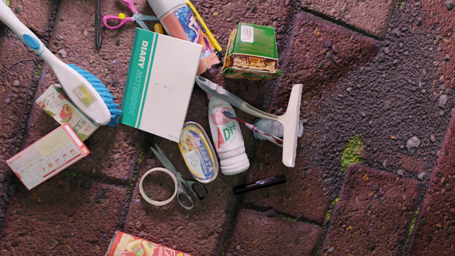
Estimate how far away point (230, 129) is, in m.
0.706
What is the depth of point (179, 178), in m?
0.752
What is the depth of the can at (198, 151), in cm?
74.0
